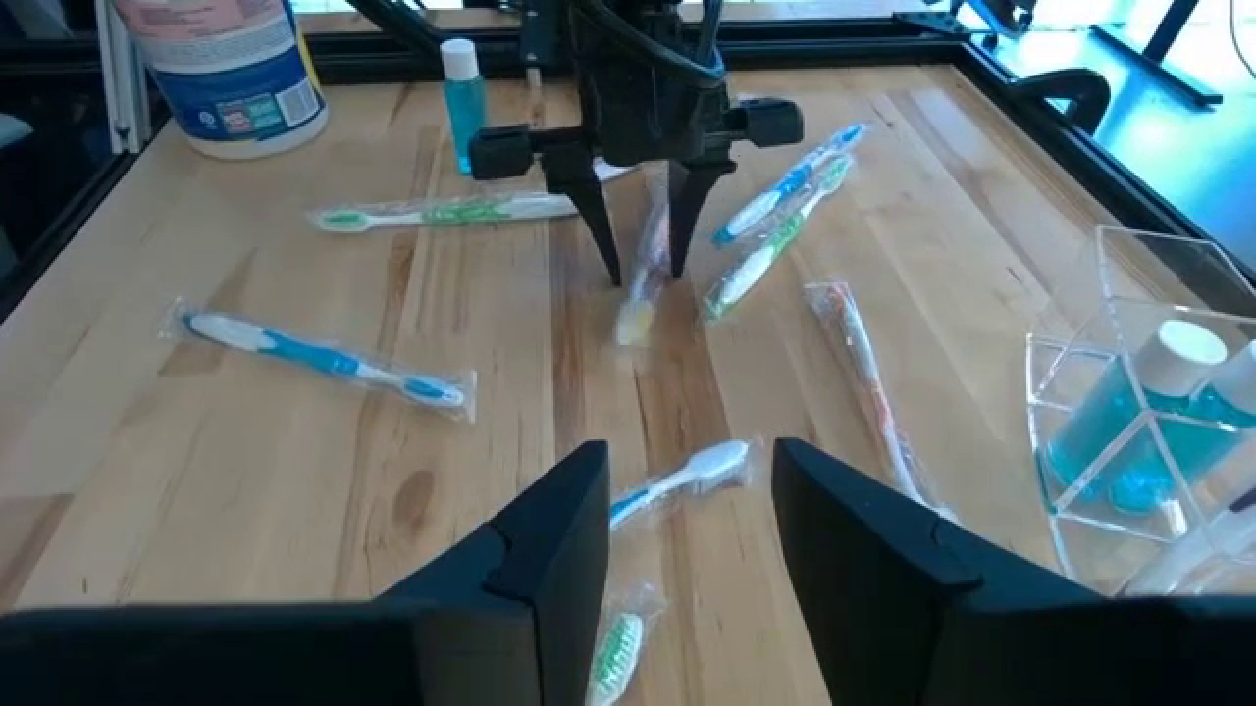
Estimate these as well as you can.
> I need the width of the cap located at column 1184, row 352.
~28 millimetres
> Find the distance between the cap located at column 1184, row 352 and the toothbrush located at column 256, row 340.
~427 millimetres
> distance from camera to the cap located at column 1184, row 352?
~230 millimetres
